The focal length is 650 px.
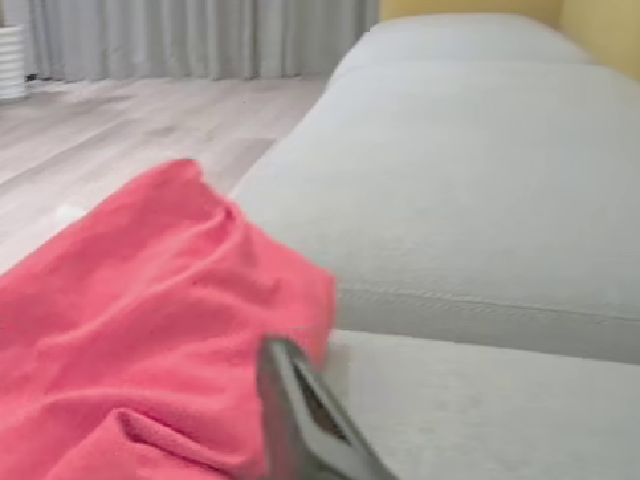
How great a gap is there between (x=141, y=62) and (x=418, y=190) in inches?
131.21

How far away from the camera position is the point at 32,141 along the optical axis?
2344 mm

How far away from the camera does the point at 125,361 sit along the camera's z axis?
0.247m

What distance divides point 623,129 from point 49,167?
164.2 centimetres

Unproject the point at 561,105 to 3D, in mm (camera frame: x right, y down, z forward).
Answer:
(305, -174, 1016)

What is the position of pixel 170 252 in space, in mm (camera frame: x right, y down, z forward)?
(-64, 5, 284)

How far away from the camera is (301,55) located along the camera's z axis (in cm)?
357.4

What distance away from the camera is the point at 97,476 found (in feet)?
0.645

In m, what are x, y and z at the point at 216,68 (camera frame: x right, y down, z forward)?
(-0.553, -0.926, 3.633)

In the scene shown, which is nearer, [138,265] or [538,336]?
[138,265]

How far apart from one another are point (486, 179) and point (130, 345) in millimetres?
498

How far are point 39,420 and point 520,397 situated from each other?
0.224 m

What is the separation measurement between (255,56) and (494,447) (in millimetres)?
3490

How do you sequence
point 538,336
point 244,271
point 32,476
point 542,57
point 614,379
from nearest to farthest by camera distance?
point 32,476
point 244,271
point 614,379
point 538,336
point 542,57

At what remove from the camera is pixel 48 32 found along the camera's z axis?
3.655 meters

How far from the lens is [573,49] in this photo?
171.1 centimetres

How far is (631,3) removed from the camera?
63.85 inches

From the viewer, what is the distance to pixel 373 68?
1446 mm

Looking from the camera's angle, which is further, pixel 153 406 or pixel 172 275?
pixel 172 275

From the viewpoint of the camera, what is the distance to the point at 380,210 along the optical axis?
0.628 metres

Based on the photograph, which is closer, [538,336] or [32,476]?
[32,476]

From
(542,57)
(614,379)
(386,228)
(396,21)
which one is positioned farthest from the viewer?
(396,21)

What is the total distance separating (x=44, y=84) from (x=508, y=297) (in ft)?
11.951
